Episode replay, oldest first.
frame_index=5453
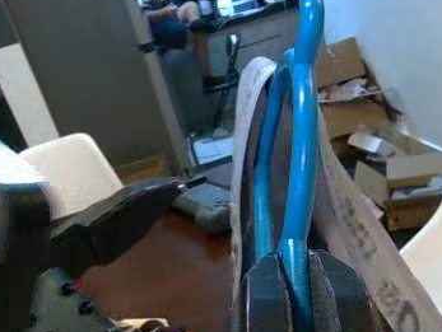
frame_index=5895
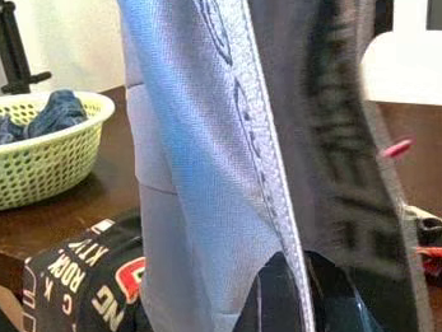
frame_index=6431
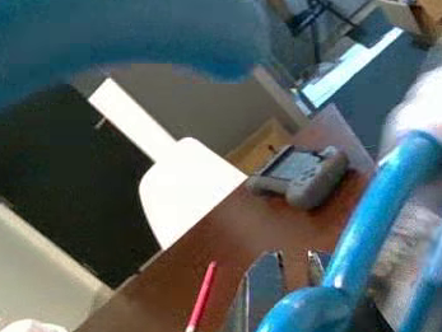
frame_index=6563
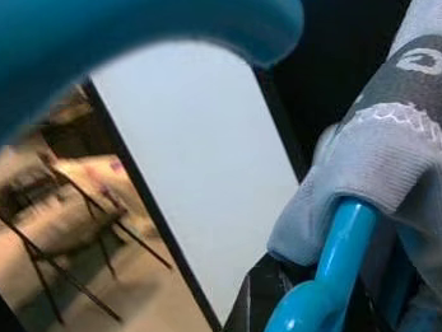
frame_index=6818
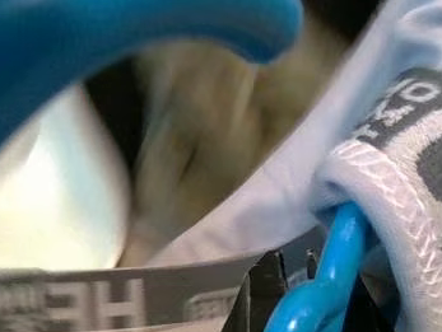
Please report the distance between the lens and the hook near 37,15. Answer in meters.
I'd estimate 0.064m.
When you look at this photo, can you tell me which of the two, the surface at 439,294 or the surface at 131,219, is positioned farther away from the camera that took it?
My answer is the surface at 131,219.
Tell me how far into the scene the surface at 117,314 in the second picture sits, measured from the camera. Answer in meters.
It's roughly 0.408m from the lens.
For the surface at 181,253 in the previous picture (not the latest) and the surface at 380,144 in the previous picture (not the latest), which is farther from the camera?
the surface at 181,253 in the previous picture (not the latest)
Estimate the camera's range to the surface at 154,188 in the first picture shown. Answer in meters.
Looks like 0.229m.
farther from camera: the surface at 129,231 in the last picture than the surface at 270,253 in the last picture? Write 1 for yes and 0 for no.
1
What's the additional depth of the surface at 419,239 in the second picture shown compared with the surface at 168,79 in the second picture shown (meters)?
Something like 0.282m.
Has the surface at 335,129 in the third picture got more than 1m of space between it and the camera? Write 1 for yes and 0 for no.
0
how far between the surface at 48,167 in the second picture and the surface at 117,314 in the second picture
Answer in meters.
Around 0.295m.
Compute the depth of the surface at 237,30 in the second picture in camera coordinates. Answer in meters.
I'd say 0.084m.
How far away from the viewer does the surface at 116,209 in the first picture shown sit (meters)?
About 0.214m from the camera.
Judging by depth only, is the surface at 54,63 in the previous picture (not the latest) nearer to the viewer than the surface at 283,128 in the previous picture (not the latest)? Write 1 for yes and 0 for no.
1
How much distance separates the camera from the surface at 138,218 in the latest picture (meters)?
It's about 0.829m away.
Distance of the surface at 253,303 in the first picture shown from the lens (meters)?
It's 0.079m away.
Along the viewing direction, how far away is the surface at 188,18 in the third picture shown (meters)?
Depth: 0.082m.
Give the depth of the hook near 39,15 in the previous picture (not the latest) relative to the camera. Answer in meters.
Estimated at 0.073m.
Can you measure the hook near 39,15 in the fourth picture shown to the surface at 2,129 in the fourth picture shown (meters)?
That's roughly 0.017m.
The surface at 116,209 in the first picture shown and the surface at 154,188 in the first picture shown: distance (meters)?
Approximately 0.021m.
